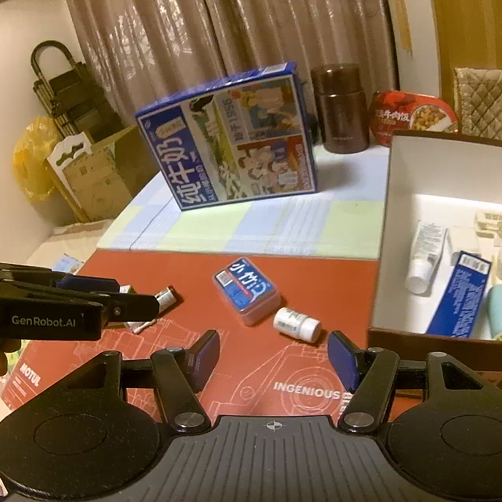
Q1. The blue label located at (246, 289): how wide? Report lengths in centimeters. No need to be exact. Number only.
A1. 5

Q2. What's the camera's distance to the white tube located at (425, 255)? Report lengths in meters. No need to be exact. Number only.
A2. 0.32

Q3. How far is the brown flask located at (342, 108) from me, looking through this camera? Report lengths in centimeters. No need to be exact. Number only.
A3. 52

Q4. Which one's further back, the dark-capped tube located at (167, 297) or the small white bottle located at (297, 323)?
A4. dark-capped tube

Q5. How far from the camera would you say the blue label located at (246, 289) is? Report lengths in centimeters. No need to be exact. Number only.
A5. 34

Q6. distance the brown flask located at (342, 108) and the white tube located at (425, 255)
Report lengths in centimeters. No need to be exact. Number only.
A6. 37

